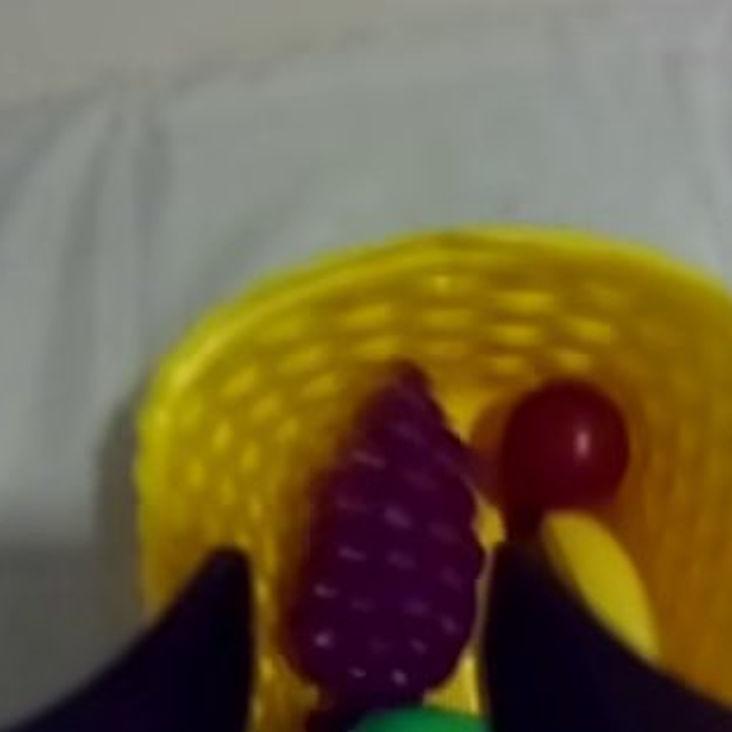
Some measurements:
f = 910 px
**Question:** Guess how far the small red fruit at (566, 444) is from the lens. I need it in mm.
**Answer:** ~310 mm.

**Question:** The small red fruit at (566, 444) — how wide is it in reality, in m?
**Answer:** ~0.050 m.

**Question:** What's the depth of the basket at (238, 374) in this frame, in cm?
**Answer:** ~26.9 cm.

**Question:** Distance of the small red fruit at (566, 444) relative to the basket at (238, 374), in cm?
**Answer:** ~11.9 cm.

